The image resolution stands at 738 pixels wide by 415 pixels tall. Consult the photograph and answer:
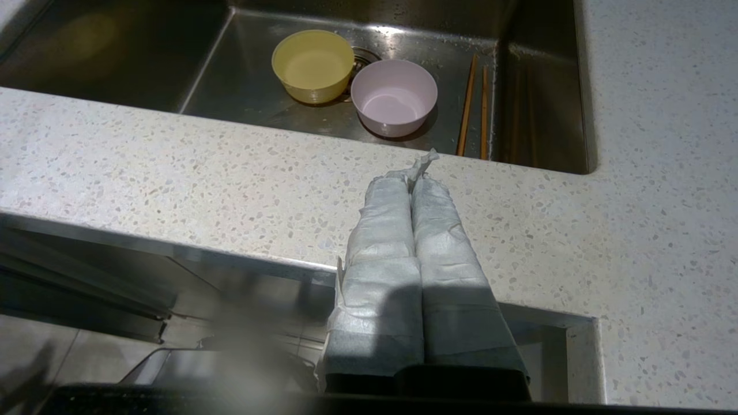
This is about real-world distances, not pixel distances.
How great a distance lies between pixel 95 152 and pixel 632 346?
375 mm

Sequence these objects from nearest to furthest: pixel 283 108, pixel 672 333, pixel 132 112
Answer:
pixel 672 333, pixel 132 112, pixel 283 108

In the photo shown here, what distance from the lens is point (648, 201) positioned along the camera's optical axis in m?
0.246

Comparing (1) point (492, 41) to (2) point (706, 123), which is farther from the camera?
(1) point (492, 41)

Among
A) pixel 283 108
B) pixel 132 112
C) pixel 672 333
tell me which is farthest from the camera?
pixel 283 108

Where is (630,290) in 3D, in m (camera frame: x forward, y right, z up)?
(0.221, 0.156, -0.049)

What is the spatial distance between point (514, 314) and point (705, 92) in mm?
236

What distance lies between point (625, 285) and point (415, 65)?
412 mm

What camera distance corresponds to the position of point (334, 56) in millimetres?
569

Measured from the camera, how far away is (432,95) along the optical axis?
527mm

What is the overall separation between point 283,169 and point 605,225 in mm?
219

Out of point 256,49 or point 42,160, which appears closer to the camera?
point 42,160

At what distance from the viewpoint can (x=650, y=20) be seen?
322 mm

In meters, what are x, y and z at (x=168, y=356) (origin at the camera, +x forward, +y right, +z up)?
(0.755, -0.415, -0.302)

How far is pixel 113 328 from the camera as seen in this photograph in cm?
82.0

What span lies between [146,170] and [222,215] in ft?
0.232

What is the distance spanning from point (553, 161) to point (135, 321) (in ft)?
3.189

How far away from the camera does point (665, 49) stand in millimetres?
307

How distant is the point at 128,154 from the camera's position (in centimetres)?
27.1

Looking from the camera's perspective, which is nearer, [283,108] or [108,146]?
[108,146]

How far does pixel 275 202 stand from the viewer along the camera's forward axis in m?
0.252

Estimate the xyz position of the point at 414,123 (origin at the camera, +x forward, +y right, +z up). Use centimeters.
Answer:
(49.6, 5.9, 11.5)

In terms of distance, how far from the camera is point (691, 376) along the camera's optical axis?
0.656 ft
